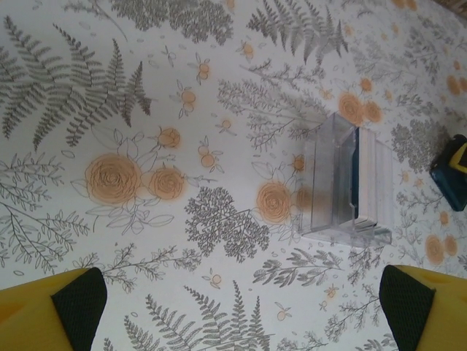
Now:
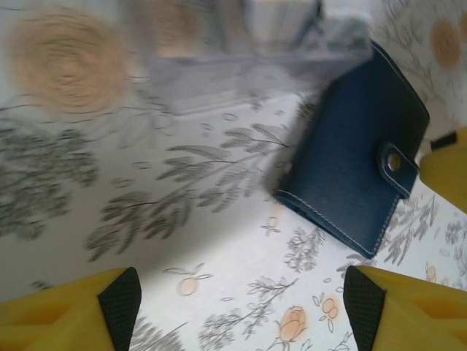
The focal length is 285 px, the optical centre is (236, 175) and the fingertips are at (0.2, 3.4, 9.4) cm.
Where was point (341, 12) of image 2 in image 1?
[383, 225]
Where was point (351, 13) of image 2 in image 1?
[386, 227]
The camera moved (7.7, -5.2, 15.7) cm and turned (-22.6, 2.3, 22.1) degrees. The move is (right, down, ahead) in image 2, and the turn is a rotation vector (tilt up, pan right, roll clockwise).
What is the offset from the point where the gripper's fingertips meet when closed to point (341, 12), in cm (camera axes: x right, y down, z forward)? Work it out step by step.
In image 1: (383, 225)
Lens distortion: small
Corrected for the turn = (383, 225) rotated by (22.6, -2.3, -22.1) degrees = (362, 55)
Shift in y = 55 - 12 = 43 px
Pixels from centre = 55 - 175 = -120 px
Depth = (focal length * move down - pixels from centre * move ahead) / shift = (285 * (-5.2) - (-120) * 15.7) / 43 = (-1482 - (-1884)) / 43 = 402 / 43 = 9.3 cm
Right of the camera = (x - centre x) * depth / focal length = (341 - 236) * 9.3 / 285 = 3.4 cm
Down from the camera = (y - centre y) * depth / focal length = (12 - 175) * 9.3 / 285 = -5.3 cm
From the fingertips = (right, down, depth) - fingertips = (3.4, -5.3, 9.3) - (0.2, 3.4, 9.4) = (3.2, -8.7, -0.1) cm
Is that point where the fingertips would close? no
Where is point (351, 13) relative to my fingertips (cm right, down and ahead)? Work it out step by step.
In image 1: (386, 227)
Lens distortion: small
Corrected for the turn = (386, 227) rotated by (22.6, -2.3, -22.1) degrees = (365, 55)
Shift in y = 55 - 13 = 42 px
Pixels from centre = 55 - 175 = -120 px
Depth = (focal length * move down - pixels from centre * move ahead) / shift = (285 * (-5.2) - (-120) * 15.7) / 42 = (-1482 - (-1884)) / 42 = 402 / 42 = 9.6 cm
Right of the camera = (x - centre x) * depth / focal length = (351 - 236) * 9.6 / 285 = 3.9 cm
Down from the camera = (y - centre y) * depth / focal length = (13 - 175) * 9.6 / 285 = -5.5 cm
From the fingertips = (right, down, depth) - fingertips = (3.9, -5.5, 9.6) - (0.2, 3.4, 9.4) = (3.7, -8.9, 0.2) cm
Is that point where the fingertips would close? no
